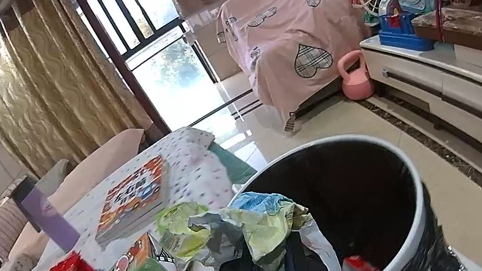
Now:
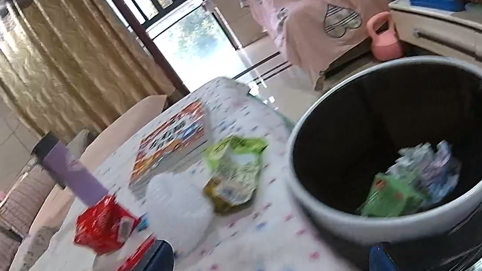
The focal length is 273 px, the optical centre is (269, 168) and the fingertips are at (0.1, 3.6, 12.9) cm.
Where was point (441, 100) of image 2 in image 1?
[372, 175]
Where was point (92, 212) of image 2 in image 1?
[61, 267]
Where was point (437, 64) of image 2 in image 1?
[367, 143]
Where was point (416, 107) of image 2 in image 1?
[349, 180]
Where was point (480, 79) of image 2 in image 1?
[402, 162]
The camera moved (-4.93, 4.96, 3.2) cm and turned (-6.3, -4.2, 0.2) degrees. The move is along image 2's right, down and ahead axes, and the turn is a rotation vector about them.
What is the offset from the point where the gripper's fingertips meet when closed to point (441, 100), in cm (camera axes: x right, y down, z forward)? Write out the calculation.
Same point in image 1: (372, 175)
Lens distortion: too large to triangulate
Estimated depth ~ 23.9 cm
Right of the camera ~ 18.1 cm
Down from the camera ~ -7.1 cm
From the fingertips = (right, down, depth) - fingertips = (18.1, -7.1, 23.9) - (0.1, 3.6, 12.9) = (18.0, -10.7, 11.0) cm
Is that point where the fingertips would close? no
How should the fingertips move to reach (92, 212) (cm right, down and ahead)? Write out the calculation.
Same point in image 1: (61, 267)
Lens distortion: too large to triangulate
Estimated depth ~ 26.5 cm
Right of the camera ~ -20.6 cm
Down from the camera ~ 5.2 cm
From the fingertips = (right, down, depth) - fingertips = (-20.6, 5.2, 26.5) - (0.1, 3.6, 12.9) = (-20.7, 1.6, 13.6) cm
Is that point where the fingertips would close? no
